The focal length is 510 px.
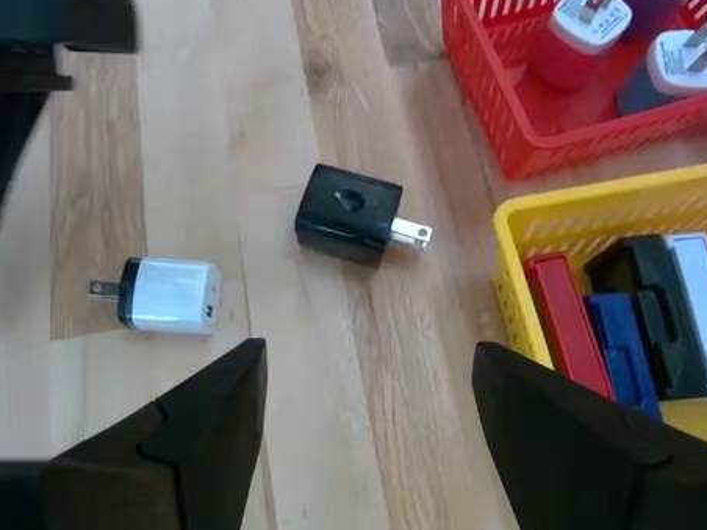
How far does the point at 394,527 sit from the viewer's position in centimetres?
19.8

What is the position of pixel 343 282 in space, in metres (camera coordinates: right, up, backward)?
(-0.005, -0.008, -0.230)

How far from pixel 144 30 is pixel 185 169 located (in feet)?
0.296

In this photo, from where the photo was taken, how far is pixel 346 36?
0.273 meters

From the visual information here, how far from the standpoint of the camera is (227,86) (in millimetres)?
261

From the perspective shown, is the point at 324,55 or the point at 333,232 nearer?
the point at 333,232

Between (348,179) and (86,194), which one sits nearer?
(348,179)

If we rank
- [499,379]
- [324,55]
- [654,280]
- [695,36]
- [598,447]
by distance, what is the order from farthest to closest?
[324,55] > [695,36] > [654,280] > [499,379] > [598,447]

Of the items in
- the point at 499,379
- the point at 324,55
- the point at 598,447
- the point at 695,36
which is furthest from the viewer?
the point at 324,55

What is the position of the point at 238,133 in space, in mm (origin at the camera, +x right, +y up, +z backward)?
(-58, 66, -252)

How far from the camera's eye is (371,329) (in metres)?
0.223

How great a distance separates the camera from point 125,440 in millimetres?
62

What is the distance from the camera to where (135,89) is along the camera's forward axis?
25.9cm

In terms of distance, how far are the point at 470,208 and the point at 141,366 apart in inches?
6.49

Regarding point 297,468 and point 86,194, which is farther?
point 86,194

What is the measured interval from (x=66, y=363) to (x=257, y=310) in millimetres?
86

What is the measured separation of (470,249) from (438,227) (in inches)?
0.69

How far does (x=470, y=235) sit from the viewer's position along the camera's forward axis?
23.9 cm

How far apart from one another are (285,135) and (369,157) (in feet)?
0.143

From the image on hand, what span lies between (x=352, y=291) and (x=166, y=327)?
81 mm

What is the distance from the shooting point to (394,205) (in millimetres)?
208

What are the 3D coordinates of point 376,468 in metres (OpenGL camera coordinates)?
(0.009, -0.082, -0.205)

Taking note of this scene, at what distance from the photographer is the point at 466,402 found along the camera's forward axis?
0.704ft
